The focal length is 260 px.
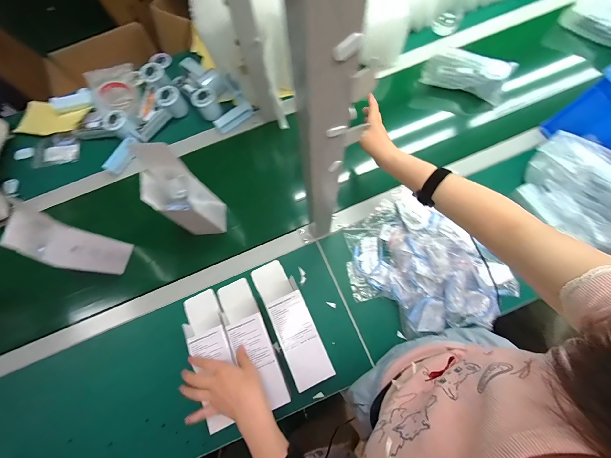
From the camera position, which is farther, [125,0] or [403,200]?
[125,0]

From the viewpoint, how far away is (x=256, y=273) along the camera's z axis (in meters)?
0.569

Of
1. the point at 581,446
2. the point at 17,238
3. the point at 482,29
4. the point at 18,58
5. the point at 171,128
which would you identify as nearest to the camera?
the point at 581,446

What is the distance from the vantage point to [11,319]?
69.4 cm

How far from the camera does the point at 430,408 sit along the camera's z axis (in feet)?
0.769

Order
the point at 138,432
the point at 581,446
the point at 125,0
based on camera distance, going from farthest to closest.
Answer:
the point at 125,0
the point at 138,432
the point at 581,446

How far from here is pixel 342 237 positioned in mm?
587

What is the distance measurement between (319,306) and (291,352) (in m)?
0.119

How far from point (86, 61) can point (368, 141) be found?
51.08 inches

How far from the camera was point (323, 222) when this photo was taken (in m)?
0.592

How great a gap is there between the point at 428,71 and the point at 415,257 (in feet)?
1.641

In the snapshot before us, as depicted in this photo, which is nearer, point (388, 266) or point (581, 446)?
point (581, 446)

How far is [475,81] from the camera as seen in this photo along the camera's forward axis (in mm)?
632

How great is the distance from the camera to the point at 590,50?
71.7 centimetres

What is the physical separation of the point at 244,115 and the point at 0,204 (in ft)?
2.012

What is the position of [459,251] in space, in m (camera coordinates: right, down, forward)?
(0.316, 0.046, 0.531)

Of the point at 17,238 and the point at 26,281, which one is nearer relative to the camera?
the point at 17,238

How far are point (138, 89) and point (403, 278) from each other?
2.700ft

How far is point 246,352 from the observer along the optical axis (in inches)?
18.50

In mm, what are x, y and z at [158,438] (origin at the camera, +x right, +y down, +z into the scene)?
(-285, 407, 502)

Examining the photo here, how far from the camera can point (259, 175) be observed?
0.849m

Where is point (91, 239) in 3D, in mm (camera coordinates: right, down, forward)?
(-417, 20, 502)

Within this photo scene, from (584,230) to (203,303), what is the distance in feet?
2.574
